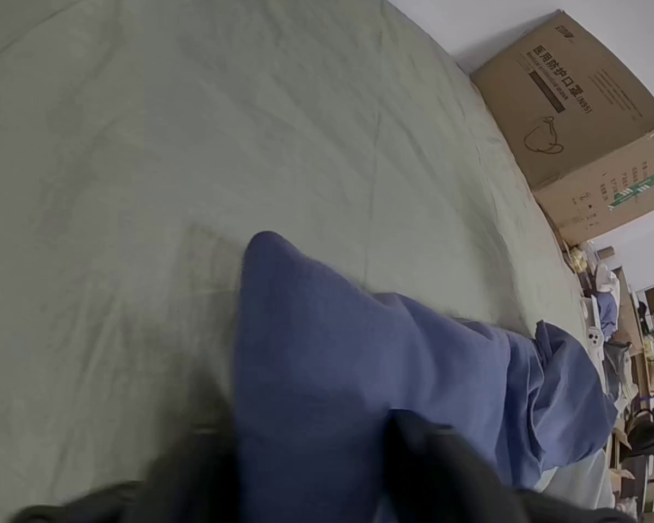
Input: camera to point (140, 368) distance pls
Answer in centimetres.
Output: 8.7 cm
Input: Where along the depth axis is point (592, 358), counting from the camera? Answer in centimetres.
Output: 62.2 cm
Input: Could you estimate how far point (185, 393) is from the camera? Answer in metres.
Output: 0.093 m
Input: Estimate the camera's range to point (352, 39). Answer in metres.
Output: 0.321 m
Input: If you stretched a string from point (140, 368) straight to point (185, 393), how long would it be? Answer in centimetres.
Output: 1.8 cm
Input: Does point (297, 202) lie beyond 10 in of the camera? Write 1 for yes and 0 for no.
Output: 0
